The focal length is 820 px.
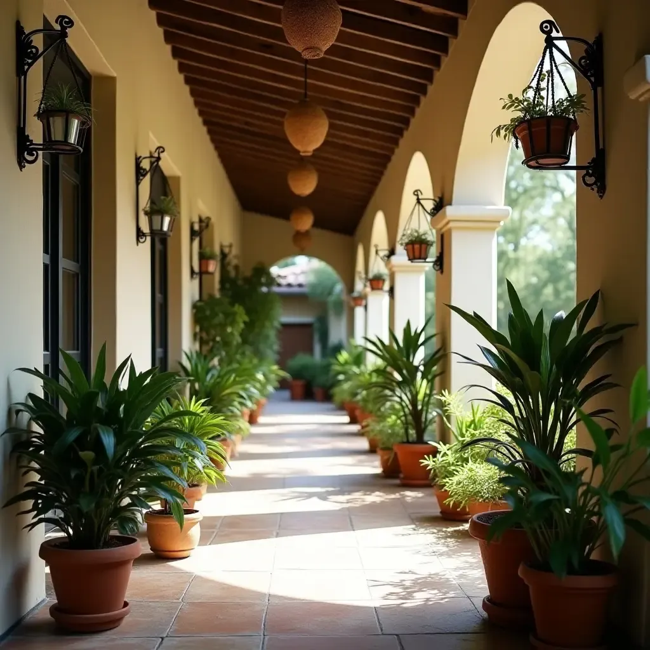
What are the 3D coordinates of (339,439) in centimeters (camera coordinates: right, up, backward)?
(17, -140, -1002)

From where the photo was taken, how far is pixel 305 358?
61.6 ft

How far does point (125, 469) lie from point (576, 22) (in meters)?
2.62

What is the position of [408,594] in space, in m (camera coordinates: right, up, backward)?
(0.37, -1.20, -3.67)

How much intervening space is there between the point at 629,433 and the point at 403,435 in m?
4.04

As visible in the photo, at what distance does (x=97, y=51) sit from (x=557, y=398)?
3.14m

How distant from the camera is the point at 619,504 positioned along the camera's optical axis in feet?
8.73

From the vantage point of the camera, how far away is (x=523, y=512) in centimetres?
268

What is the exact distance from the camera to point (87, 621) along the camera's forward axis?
3.13 meters

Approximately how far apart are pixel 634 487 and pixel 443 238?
3659 mm

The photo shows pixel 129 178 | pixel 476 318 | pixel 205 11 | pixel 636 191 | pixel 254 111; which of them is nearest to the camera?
pixel 636 191

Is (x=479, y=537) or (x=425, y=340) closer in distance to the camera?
(x=479, y=537)

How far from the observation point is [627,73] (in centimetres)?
280

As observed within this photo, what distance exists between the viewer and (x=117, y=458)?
323cm

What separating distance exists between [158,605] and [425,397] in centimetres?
346

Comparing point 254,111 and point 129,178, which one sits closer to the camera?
point 129,178

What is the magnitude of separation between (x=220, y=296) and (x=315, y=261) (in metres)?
14.9

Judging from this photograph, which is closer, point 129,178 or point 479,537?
point 479,537

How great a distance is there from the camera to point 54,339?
4.36m

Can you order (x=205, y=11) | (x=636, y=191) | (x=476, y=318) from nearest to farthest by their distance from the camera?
(x=636, y=191) < (x=476, y=318) < (x=205, y=11)

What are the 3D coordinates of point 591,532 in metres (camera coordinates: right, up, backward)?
(0.94, -0.73, -2.90)

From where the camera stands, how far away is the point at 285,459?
8.16m

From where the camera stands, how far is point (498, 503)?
4602mm
